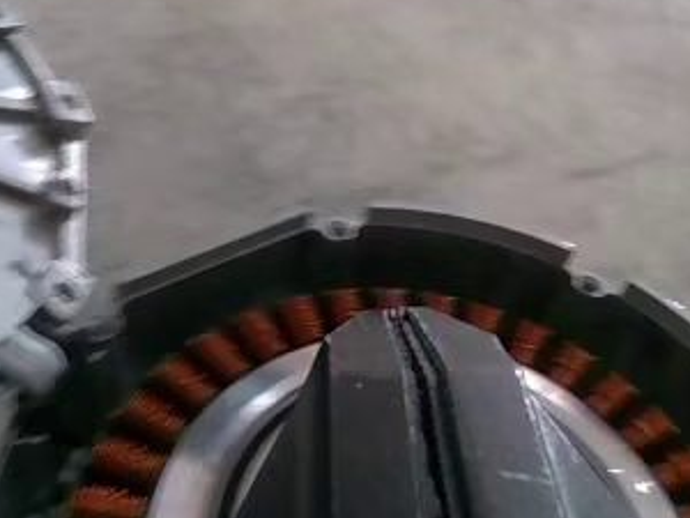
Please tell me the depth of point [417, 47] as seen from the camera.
The photo places point [417, 47] at a depth of 0.218 m.
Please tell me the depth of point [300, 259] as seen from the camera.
The photo places point [300, 259] at a depth of 0.131 m.
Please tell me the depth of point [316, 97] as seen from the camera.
The photo places point [316, 97] at a depth of 0.197 m.
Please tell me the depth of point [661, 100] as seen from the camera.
The photo places point [661, 100] at a depth of 0.220 m.
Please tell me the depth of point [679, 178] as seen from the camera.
The photo places point [679, 178] at a depth of 0.201 m.
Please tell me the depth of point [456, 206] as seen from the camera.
The photo places point [456, 206] at a depth of 0.181 m.
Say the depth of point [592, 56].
In camera coordinates, point [592, 56] has a depth of 0.229 m.
